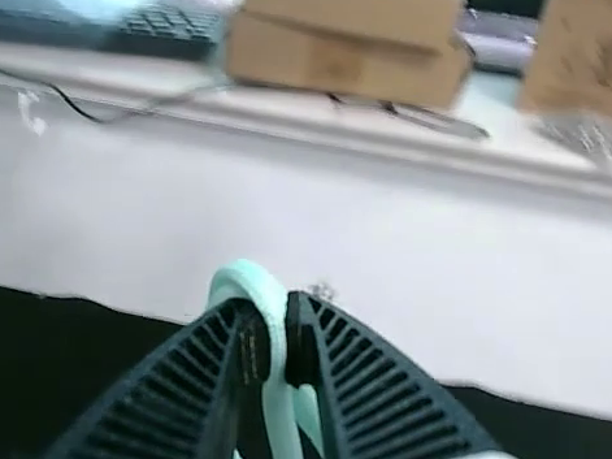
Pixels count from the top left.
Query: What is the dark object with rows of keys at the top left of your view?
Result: It looks like a computer keyboard.
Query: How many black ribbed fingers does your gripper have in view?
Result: Two.
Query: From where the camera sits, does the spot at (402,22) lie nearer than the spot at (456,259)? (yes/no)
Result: Yes
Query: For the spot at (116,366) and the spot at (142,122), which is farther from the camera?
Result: The spot at (116,366)
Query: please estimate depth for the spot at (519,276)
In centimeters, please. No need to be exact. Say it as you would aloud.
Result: Fifty-one centimetres
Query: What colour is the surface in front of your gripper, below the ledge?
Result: White or pale grey.
